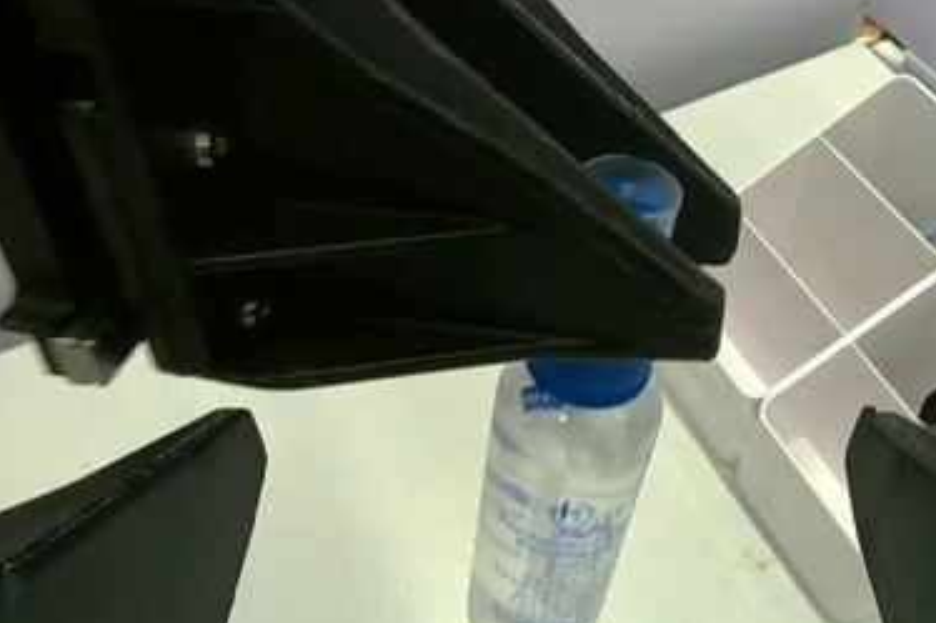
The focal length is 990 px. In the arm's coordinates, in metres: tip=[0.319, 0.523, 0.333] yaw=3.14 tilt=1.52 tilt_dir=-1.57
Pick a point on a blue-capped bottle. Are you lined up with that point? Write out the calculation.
Blue-capped bottle: at (574, 429)
Where the gripper would land if it went straight down: (540, 563)
Gap right in the image ≈ 0.005 m
Gap up in the image ≈ 0.010 m
Image right, in the arm's axes = (cos(yaw), sin(yaw)) = (cos(3.14), sin(3.14)) = (-1.000, 0.002)
Image up, in the arm's axes = (-sin(yaw), cos(yaw)) = (-0.002, -1.000)
Move = gap right × image right + gap up × image up = 0.005 × (-1.000, 0.002) + 0.010 × (-0.002, -1.000) = (-0.005, -0.010) m
Goal = tip + move = (0.319, 0.523) + (-0.005, -0.010) = (0.314, 0.513) m
Distance to move = √((-0.005)² + (-0.010)²) = 0.011 m
Lined up (within 0.02 m)? 0.011 < 0.02, so yes
